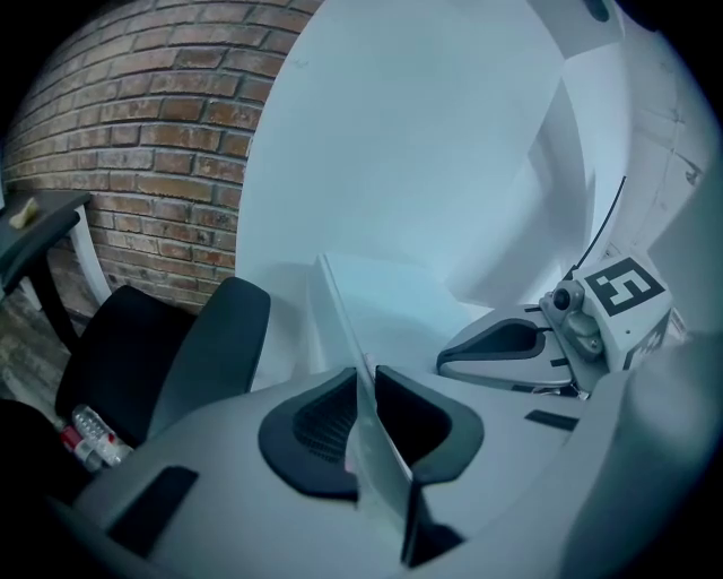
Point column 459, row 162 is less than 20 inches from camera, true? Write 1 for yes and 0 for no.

1

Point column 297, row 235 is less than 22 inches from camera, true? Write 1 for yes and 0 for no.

1

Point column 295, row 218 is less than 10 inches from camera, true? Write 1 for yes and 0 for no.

1

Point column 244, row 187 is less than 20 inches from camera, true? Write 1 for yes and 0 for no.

1

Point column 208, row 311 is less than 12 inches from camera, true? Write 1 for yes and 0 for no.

1

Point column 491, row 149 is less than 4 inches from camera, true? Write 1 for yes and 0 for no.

0

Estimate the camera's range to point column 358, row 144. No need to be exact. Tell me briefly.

The depth is 7 inches.

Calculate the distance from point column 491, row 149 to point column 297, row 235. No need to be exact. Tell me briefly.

Somewhere around 14 inches.

